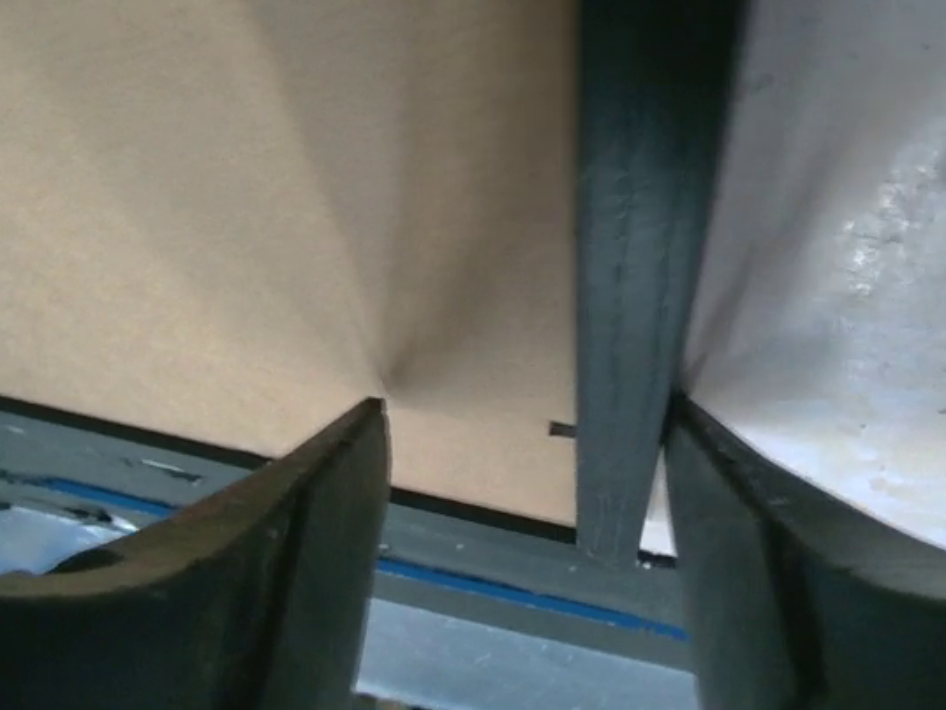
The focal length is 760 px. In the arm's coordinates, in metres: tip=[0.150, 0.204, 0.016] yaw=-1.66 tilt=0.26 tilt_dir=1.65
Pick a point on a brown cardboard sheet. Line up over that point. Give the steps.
Brown cardboard sheet: pixel (184, 92)
Where the gripper would land: (532, 381)
Gap right in the image ≈ -0.050 m
Gap up in the image ≈ 0.063 m
Image right, in the arm's axes = (cos(yaw), sin(yaw)) = (cos(-1.66), sin(-1.66)) = (-0.089, -0.996)
Image up, in the arm's axes = (-sin(yaw), cos(yaw)) = (0.996, -0.089)
Move = gap right * image right + gap up * image up = -0.050 * (-0.089, -0.996) + 0.063 * (0.996, -0.089) = (0.067, 0.044) m
Goal = tip + move = (0.150, 0.204) + (0.067, 0.044) = (0.217, 0.248) m
Distance to move = sqrt(0.067^2 + 0.044^2) = 0.080 m
Lined up to begin with (within 0.02 m)? 0.080 >= 0.02, so no
